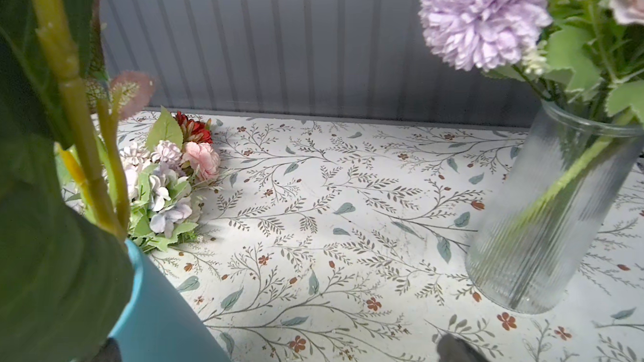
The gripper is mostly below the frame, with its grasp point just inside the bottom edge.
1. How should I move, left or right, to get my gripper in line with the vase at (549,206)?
Right.
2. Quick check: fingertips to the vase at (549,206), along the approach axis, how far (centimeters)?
15.9 cm.
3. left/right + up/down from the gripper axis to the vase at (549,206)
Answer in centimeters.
Right by 21.9 cm; down by 5.4 cm.
